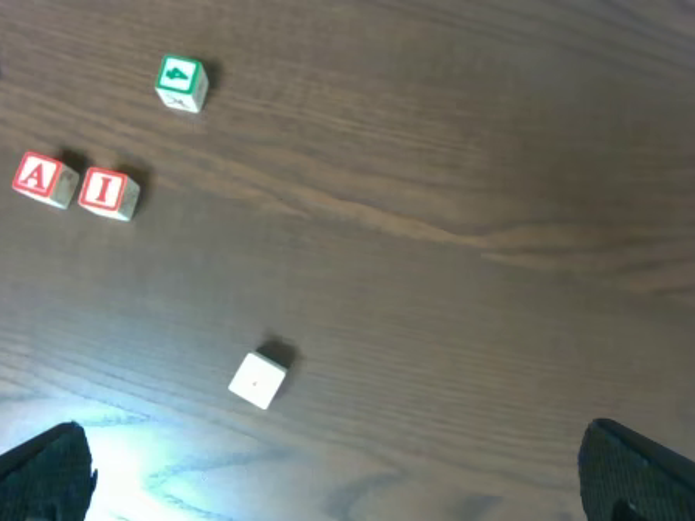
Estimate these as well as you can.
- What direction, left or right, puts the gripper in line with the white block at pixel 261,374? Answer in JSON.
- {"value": "left"}
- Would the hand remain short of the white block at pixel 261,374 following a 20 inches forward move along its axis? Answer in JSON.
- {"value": false}
